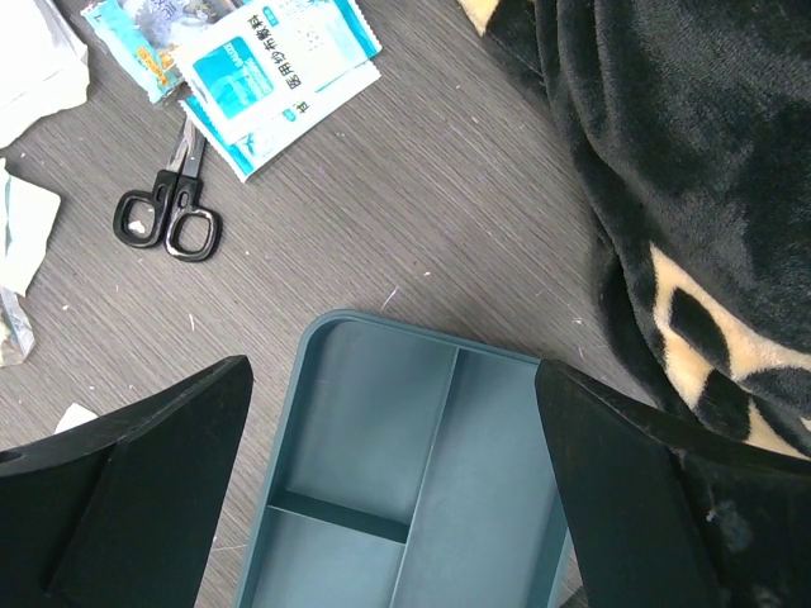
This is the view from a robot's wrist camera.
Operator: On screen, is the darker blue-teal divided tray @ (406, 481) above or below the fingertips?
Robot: Below.
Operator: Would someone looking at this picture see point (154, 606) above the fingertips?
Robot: No.
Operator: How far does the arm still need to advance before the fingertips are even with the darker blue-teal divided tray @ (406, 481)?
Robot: Roughly 2.1 cm.
